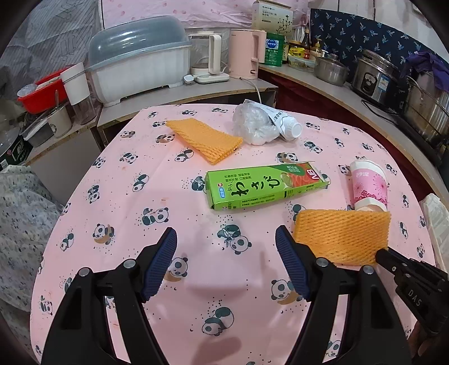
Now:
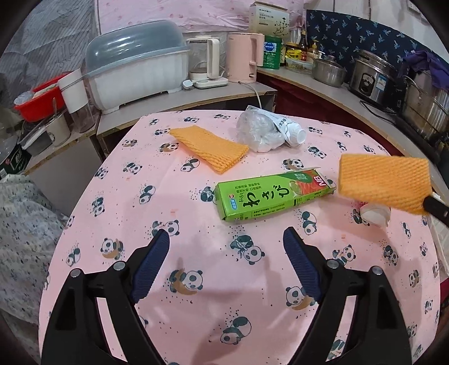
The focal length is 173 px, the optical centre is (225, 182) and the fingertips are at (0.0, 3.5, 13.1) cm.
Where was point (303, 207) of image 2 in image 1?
[294, 199]
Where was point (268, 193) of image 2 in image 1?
[258, 183]
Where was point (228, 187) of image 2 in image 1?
[217, 176]
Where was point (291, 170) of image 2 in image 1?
[284, 163]
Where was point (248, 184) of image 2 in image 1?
[238, 174]
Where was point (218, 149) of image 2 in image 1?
[212, 140]
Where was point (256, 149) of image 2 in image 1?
[251, 141]
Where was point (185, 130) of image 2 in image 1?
[181, 122]
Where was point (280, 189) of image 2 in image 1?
[271, 180]
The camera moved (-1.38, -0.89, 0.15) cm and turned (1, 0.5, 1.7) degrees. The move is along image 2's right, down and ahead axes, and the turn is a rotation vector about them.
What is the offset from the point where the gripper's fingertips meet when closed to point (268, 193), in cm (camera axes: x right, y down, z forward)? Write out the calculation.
Same point in image 1: (258, 183)
Lens distortion: too large to triangulate
Estimated depth ≈ 19.5 cm
Right of the camera ≈ 5.1 cm
Down from the camera ≈ 1.3 cm
From the fingertips = (right, down, depth) - fingertips = (5.1, 1.3, 19.5) - (0.0, 3.5, 13.1) = (5.1, -2.2, 6.4) cm
Is that point where the fingertips would close? no
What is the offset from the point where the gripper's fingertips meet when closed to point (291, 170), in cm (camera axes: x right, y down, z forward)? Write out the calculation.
Same point in image 1: (284, 163)
Lens distortion: small
Without the rotation = (284, 163) rotated by (-1, -0.5, -1.7) degrees = (282, 164)
Disparity in x = 282 - 291 = -9 px, too small to triangulate
Estimated depth ≈ 25.9 cm
Right of the camera ≈ 10.5 cm
Down from the camera ≈ -1.9 cm
From the fingertips = (right, down, depth) - fingertips = (10.5, -1.9, 25.9) - (0.0, 3.5, 13.1) = (10.5, -5.4, 12.8) cm
Is that point where the fingertips would close? no
